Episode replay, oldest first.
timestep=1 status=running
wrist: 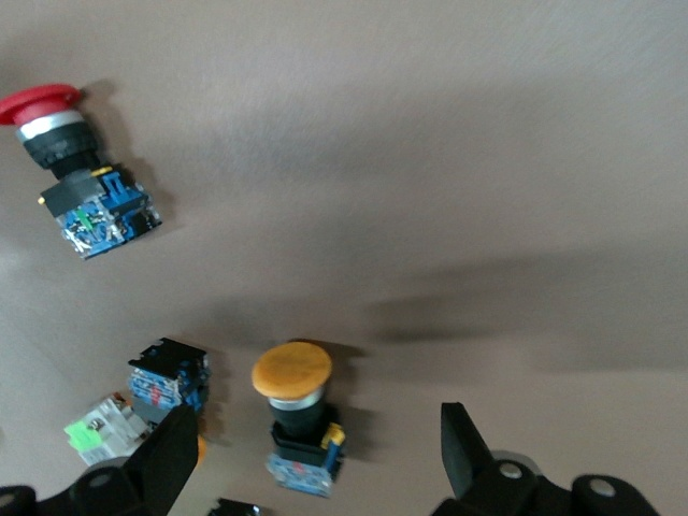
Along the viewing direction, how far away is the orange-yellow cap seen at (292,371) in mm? The camera is 198 mm from the orange-yellow cap seen at (292,371).
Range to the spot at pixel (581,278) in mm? 162 mm from the camera.
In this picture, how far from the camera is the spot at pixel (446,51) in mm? The spot at pixel (446,51) sits about 147 mm away.
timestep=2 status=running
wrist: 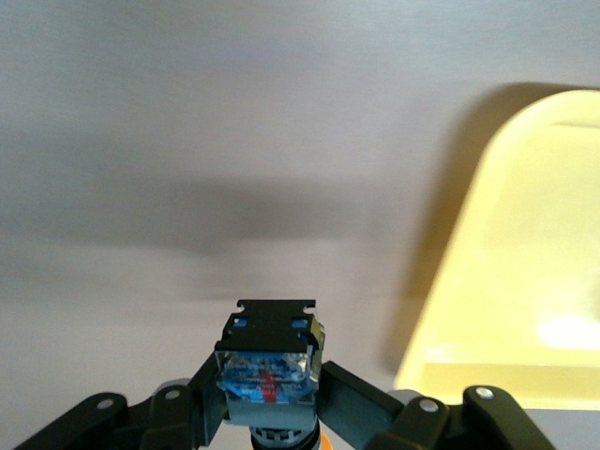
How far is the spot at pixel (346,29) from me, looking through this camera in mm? Roughly 174 mm from the viewpoint.
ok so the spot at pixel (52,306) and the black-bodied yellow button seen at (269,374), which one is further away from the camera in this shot The spot at pixel (52,306), it's more distant.
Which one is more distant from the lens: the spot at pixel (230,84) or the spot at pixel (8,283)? The spot at pixel (8,283), I'd say.
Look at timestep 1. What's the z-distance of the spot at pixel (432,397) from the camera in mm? Maybe 207 mm.
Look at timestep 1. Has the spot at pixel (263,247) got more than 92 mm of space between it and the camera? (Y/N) Y
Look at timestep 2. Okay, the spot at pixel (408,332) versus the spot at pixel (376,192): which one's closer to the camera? Going with the spot at pixel (376,192).
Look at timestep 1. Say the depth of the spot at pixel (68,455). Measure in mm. About 360 mm.
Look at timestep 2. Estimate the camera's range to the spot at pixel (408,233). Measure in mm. 242 mm or so.
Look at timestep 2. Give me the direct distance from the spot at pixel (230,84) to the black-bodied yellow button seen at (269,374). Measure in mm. That's roughly 142 mm.
